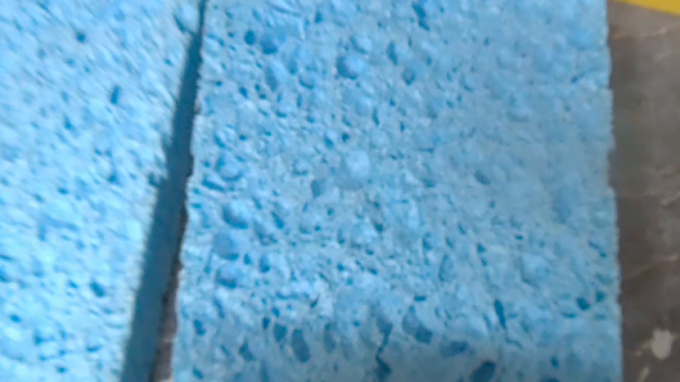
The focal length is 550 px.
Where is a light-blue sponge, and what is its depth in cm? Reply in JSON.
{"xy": [399, 341], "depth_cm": 8.7}
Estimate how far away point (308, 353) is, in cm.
8.7
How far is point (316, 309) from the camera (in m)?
0.09
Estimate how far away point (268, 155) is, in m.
0.10
